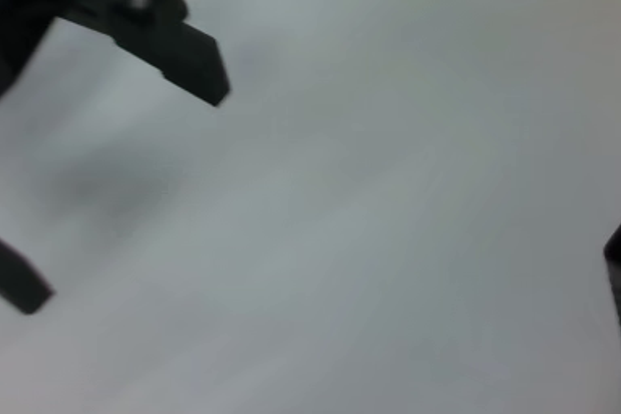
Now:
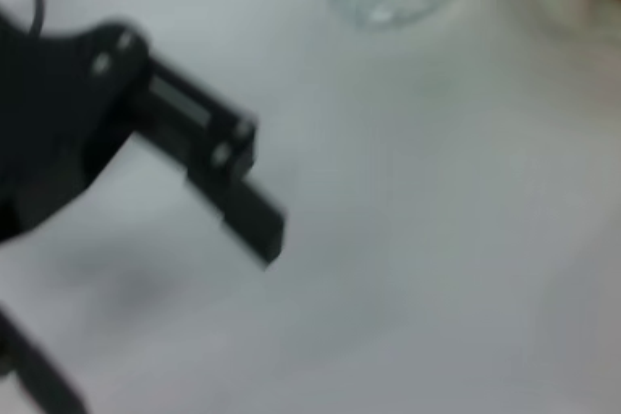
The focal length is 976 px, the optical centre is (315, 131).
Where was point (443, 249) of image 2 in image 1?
[421, 113]
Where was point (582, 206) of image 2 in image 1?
[565, 33]
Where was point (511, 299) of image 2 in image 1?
[500, 148]
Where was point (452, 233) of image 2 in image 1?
[428, 94]
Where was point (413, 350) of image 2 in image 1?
[402, 223]
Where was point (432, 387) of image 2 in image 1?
[428, 257]
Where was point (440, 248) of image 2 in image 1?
[418, 112]
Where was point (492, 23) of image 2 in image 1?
out of view
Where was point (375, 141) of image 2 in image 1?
[336, 18]
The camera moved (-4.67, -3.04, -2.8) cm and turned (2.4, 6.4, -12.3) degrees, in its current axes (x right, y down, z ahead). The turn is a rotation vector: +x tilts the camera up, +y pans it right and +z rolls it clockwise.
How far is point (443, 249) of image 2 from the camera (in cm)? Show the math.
Match in image 1: (421, 113)
Lens distortion: small
With the camera's turn undone = (421, 113) rotated by (-2.4, -6.4, 12.3) degrees = (309, 165)
Disparity in x = 309 − 443 = -134 px
Pixels from centre = 309 − 315 = -6 px
Depth = (focal length × move right − pixels from centre × move ahead) ÷ disparity = (976 × (-4.67) − (-6) × (-2.8)) ÷ (-134) = (-4557.92 − 16.8) ÷ (-134) = -4574.72 ÷ (-134) = 34.1 cm
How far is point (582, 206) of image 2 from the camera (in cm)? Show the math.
Match in image 1: (565, 33)
Lens distortion: small
With the camera's turn undone = (565, 33) rotated by (-2.4, -6.4, 12.3) degrees = (462, 118)
Disparity in x = 462 − 582 = -120 px
Pixels from centre = 462 − 315 = 147 px
Depth = (focal length × move right − pixels from centre × move ahead) ÷ disparity = (976 × (-4.67) − 147 × (-2.8)) ÷ (-120) = (-4557.92 − (-411.6)) ÷ (-120) = -4146.32 ÷ (-120) = 34.6 cm
